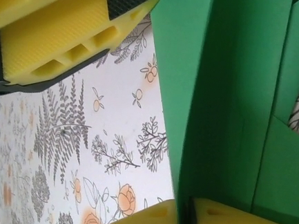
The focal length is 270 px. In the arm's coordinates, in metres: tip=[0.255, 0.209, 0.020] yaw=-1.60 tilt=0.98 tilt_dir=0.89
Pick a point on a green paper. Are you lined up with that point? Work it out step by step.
Green paper: at (237, 80)
Spot straight below the gripper: (208, 205)
Offset right in the image ≈ 0.018 m
Offset up in the image ≈ 0.043 m
Image right, in the arm's axes = (cos(yaw), sin(yaw)) = (cos(-1.60), sin(-1.60)) = (-0.029, -1.000)
Image up, in the arm's axes = (-sin(yaw), cos(yaw)) = (1.000, -0.029)
Move = offset right * image right + offset up * image up = 0.018 * (-0.029, -1.000) + 0.043 * (1.000, -0.029) = (0.042, -0.019) m
Target = tip + move = (0.255, 0.209) + (0.042, -0.019) = (0.297, 0.190) m
Length of the move = sqrt(0.042^2 + (-0.019)^2) = 0.046 m
Lined up (within 0.02 m)? 0.046 >= 0.02, so no
